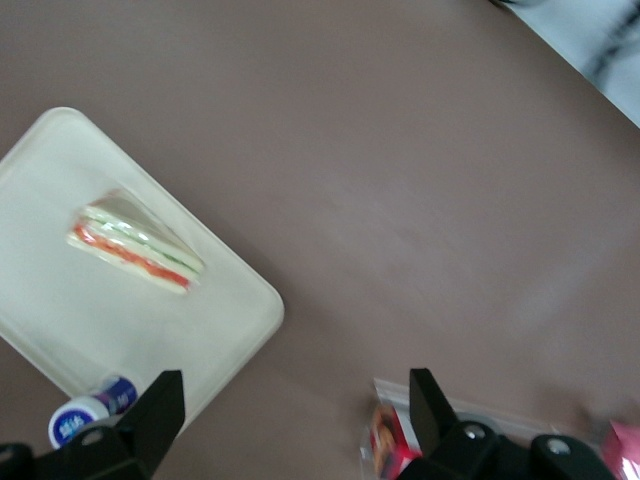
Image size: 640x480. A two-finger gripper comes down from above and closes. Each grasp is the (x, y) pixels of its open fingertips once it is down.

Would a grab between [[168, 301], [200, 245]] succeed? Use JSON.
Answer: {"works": false, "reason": "slips"}

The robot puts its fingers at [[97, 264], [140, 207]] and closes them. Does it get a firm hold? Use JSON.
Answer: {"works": true}

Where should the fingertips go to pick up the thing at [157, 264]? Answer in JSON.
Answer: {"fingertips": [[108, 274], [150, 211]]}

